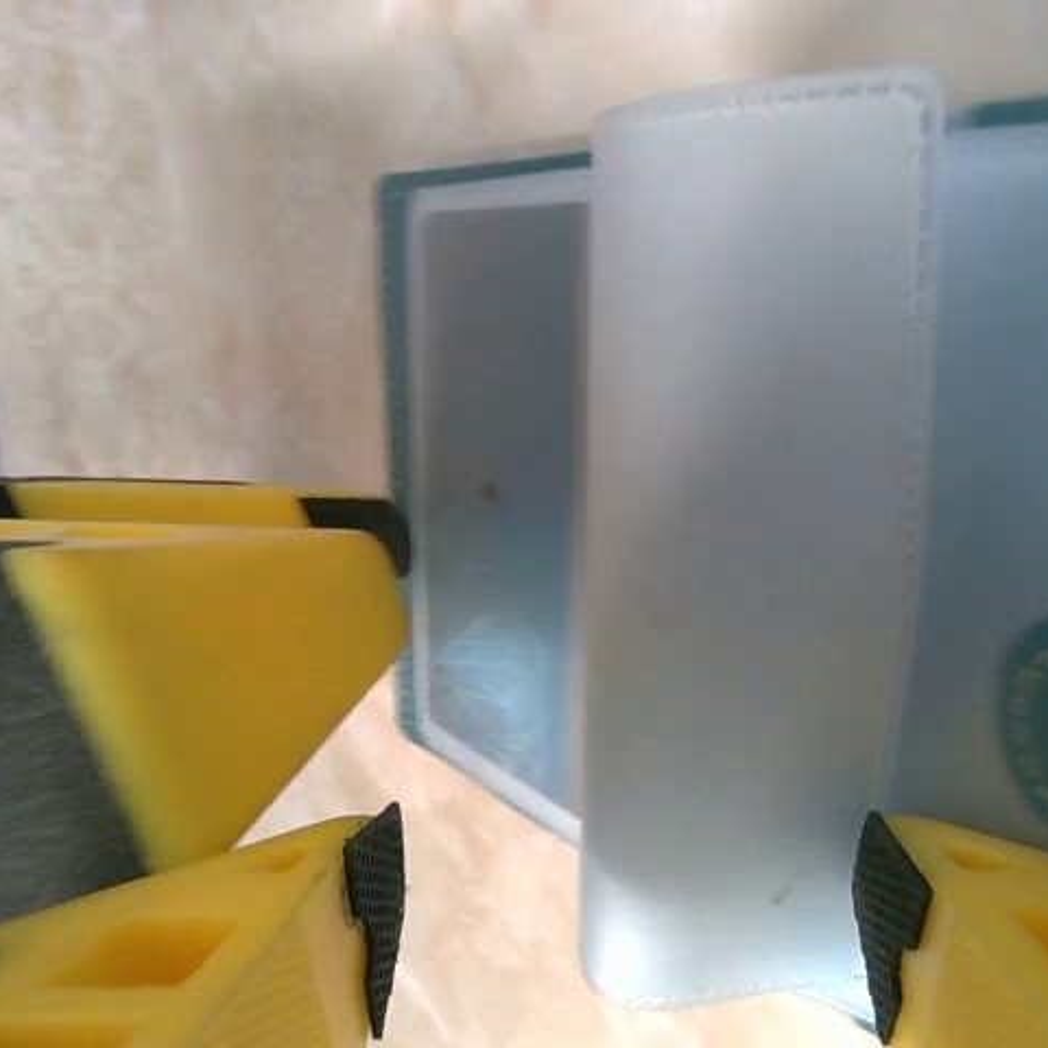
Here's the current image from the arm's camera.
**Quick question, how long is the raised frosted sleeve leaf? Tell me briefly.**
around 10.1 cm

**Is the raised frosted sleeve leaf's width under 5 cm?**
yes

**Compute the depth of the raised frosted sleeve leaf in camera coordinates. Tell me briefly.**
About 8.7 cm.

